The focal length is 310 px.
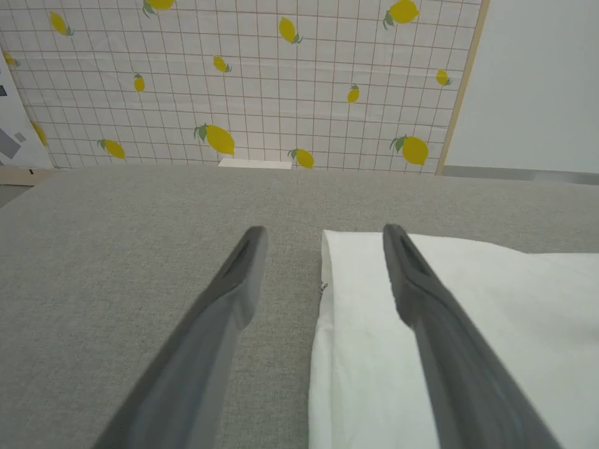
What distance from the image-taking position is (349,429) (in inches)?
6.77

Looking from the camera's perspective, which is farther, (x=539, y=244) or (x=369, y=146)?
(x=369, y=146)

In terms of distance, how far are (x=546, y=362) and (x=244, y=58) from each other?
0.871m

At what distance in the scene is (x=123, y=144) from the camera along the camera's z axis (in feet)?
3.224

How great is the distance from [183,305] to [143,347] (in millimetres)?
39

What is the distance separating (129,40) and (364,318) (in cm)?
94.2

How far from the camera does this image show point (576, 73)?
0.902m

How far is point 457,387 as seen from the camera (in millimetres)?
67

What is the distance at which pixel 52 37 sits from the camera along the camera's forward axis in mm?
798

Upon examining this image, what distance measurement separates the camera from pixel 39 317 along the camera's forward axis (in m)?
0.233

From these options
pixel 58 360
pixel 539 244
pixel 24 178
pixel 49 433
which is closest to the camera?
pixel 49 433

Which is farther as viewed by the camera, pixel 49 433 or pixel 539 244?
pixel 539 244

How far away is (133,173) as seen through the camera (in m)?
0.431

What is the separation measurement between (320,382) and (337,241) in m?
0.122

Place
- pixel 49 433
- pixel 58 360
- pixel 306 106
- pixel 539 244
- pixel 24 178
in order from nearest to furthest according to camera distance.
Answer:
pixel 49 433 → pixel 58 360 → pixel 539 244 → pixel 306 106 → pixel 24 178

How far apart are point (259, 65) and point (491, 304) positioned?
2.641 feet

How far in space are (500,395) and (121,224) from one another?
13.98 inches

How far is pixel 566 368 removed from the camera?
0.188 metres

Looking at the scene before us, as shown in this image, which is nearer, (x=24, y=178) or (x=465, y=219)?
(x=465, y=219)

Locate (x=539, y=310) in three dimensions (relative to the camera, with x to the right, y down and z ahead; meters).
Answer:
(0.178, 0.064, 0.217)

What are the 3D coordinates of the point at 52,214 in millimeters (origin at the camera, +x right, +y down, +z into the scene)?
(-280, -11, 352)

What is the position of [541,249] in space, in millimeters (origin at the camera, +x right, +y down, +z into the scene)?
(241, 25, 291)

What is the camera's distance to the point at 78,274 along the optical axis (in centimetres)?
26.9
